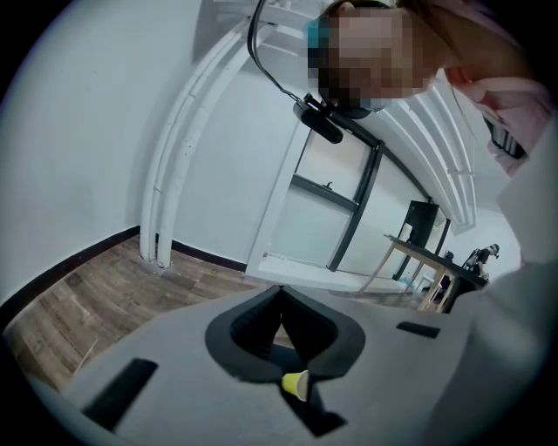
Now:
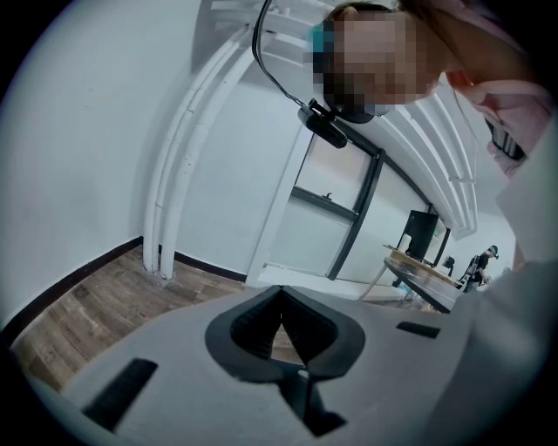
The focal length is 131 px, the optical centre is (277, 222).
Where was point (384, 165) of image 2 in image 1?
[384, 156]
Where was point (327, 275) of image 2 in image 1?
[328, 267]
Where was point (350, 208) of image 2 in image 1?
[351, 198]
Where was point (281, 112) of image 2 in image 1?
[280, 101]
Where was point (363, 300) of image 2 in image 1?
[364, 291]
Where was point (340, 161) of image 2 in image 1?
[340, 150]
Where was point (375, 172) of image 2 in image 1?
[374, 163]
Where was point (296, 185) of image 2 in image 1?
[296, 173]
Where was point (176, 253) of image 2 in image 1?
[174, 242]
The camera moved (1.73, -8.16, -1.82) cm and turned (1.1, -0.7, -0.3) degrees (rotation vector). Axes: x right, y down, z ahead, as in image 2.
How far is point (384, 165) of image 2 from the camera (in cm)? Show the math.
Same point in image 1: (384, 156)
Lens distortion: too large to triangulate
Depth by eye ~ 130.7 cm
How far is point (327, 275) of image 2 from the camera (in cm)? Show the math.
Same point in image 1: (328, 267)
Lens distortion: small
Corrected for the turn = (328, 267) rotated by (-1.1, 0.7, 0.3) degrees = (330, 270)
Shift in y = 270 - 275 = -5 px, too small to triangulate
Depth by eye ~ 152.4 cm
